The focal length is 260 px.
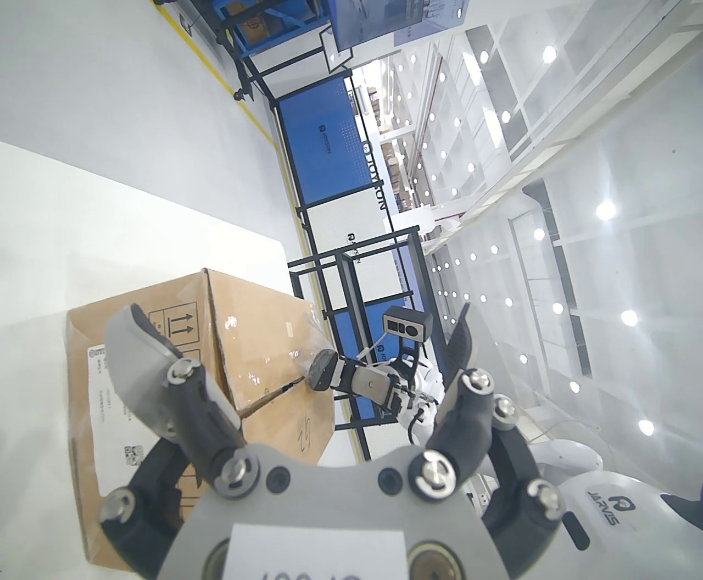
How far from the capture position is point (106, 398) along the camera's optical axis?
208 millimetres

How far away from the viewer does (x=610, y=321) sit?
12.001 ft

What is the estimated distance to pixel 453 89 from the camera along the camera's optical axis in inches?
192.35

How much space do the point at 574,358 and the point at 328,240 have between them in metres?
4.689

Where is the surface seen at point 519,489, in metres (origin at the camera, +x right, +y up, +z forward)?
(0.049, -0.052, 0.065)

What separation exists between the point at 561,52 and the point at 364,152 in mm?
3093

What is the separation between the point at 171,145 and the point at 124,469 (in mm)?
1703

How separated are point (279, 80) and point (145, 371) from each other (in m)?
3.994

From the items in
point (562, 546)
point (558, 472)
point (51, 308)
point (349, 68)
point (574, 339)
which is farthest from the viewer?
point (574, 339)

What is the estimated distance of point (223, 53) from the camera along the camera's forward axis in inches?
91.81

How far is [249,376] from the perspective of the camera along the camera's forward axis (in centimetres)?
22.1

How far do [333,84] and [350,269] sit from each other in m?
3.164

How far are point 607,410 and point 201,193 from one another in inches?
235.75

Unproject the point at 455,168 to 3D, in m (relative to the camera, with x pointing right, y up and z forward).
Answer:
(2.681, 2.849, 5.820)

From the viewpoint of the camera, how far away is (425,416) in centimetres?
39.3

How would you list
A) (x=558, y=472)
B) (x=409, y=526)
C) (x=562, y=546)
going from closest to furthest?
(x=409, y=526) → (x=562, y=546) → (x=558, y=472)

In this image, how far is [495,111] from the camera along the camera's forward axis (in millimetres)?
4435

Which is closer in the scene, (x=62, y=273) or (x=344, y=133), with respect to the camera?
(x=62, y=273)

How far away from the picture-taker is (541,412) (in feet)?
14.648

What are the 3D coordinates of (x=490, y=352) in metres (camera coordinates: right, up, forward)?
(0.055, -0.020, 0.092)

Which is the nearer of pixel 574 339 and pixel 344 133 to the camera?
pixel 344 133

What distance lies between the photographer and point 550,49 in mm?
3219

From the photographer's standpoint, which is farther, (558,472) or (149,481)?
(558,472)
